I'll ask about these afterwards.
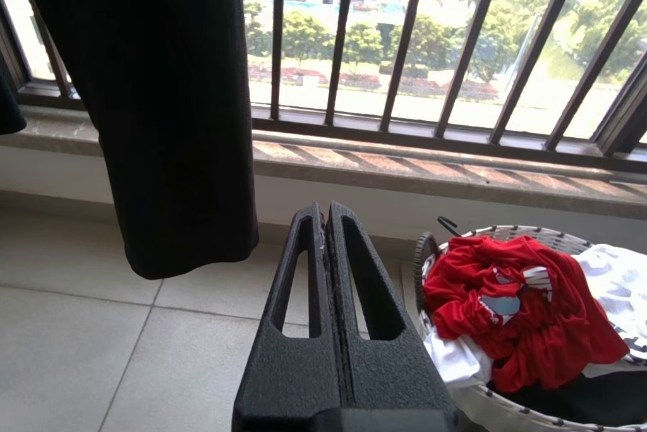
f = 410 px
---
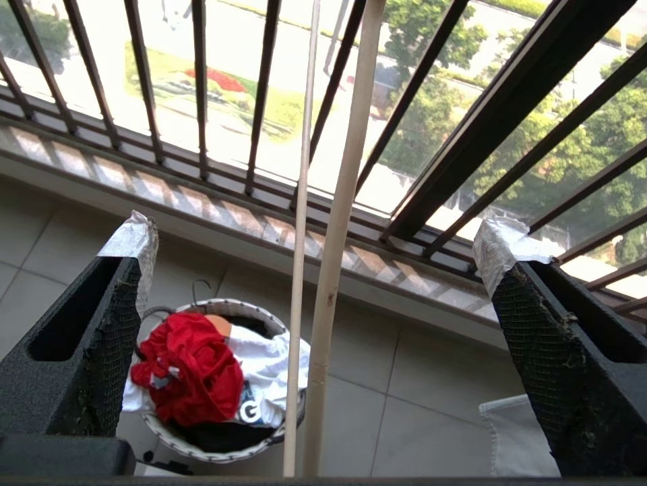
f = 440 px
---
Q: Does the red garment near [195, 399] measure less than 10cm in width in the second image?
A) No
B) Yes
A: A) No
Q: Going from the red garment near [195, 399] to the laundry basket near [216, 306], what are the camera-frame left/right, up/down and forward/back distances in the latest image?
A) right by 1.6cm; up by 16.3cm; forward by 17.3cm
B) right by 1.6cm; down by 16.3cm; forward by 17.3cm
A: A) right by 1.6cm; up by 16.3cm; forward by 17.3cm
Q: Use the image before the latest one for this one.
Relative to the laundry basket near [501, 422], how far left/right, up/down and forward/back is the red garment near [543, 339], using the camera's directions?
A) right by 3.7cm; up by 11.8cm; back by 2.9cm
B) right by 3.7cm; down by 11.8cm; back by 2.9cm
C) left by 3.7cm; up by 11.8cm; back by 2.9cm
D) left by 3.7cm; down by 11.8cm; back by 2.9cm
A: A) right by 3.7cm; up by 11.8cm; back by 2.9cm
